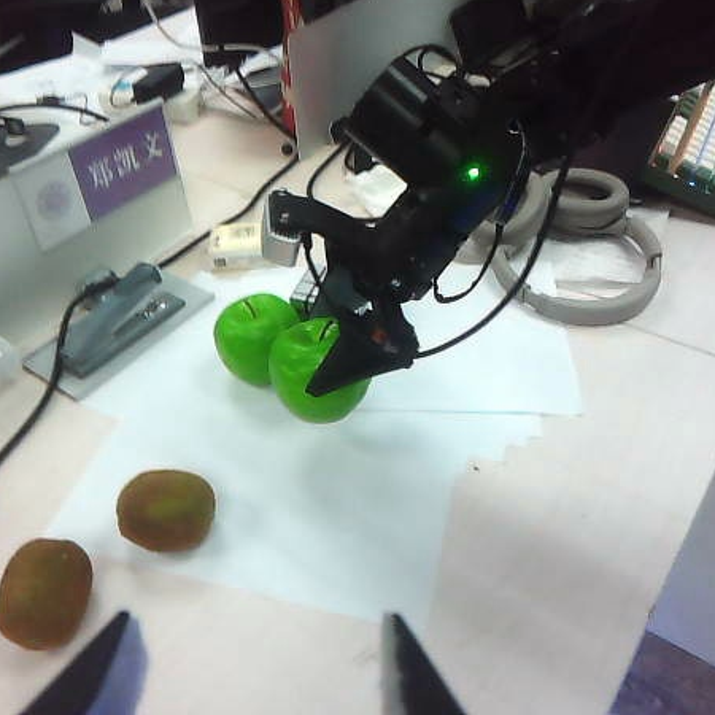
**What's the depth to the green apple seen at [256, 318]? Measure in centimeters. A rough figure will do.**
~63 centimeters

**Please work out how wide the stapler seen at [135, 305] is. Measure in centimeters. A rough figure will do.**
~5 centimeters

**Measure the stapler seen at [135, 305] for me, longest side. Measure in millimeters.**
~121 millimeters

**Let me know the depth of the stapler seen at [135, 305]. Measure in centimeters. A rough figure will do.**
~71 centimeters

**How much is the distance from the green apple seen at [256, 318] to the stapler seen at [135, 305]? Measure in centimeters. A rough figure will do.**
~15 centimeters

